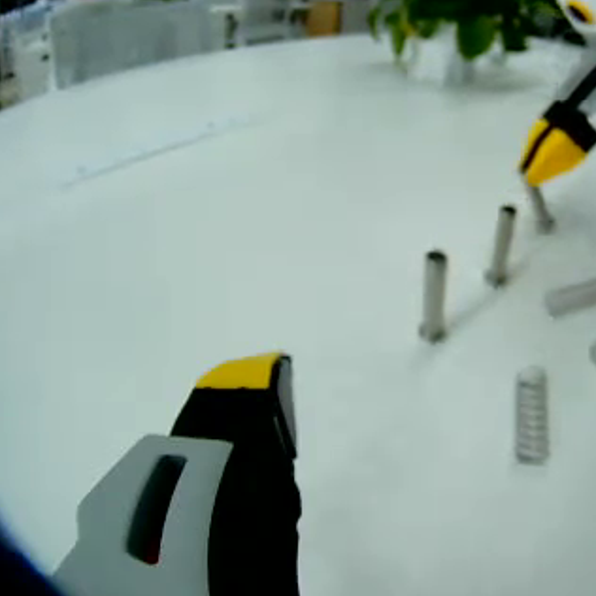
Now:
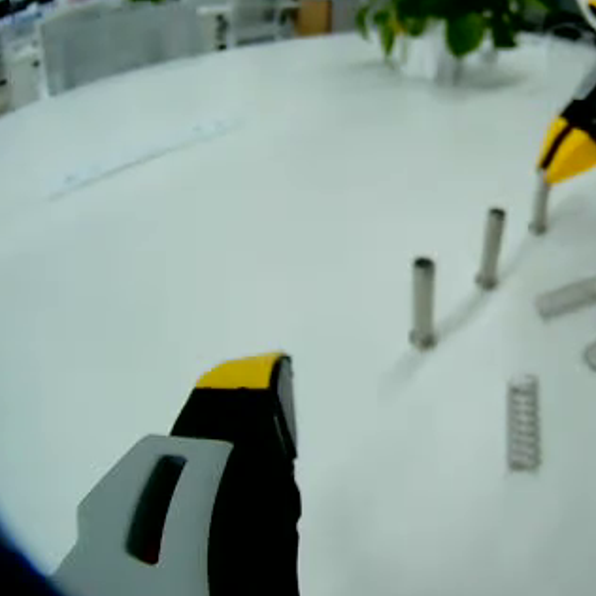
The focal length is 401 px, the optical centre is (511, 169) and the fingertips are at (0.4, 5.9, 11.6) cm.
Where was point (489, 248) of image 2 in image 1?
[500, 244]
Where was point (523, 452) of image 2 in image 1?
[531, 446]
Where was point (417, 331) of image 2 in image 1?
[428, 324]
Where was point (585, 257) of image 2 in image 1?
[595, 256]
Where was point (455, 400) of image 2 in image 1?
[464, 394]
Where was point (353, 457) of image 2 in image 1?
[359, 450]
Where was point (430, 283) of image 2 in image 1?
[443, 277]
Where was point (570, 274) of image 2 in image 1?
[580, 272]
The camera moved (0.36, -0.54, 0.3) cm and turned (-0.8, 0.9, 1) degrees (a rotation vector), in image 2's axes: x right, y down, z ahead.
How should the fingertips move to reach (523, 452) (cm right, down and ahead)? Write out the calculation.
Same point in image 1: (531, 446)
Lens distortion: too large to triangulate
Depth by eye ≈ 15.6 cm
Right of the camera ≈ 0.6 cm
Down from the camera ≈ 13.4 cm
From the fingertips = (right, down, depth) − fingertips = (0.6, 13.4, 15.6) − (0.4, 5.9, 11.6) = (0.2, 7.5, 4.0) cm
Between the fingers? no
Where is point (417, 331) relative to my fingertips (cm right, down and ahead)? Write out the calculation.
Same point in image 1: (428, 324)
Lens distortion: too large to triangulate
Depth by eye ≈ 20.5 cm
Right of the camera ≈ -5.2 cm
Down from the camera ≈ 8.9 cm
From the fingertips = (right, down, depth) − fingertips = (-5.2, 8.9, 20.5) − (0.4, 5.9, 11.6) = (-5.6, 3.0, 8.9) cm
Between the fingers? no
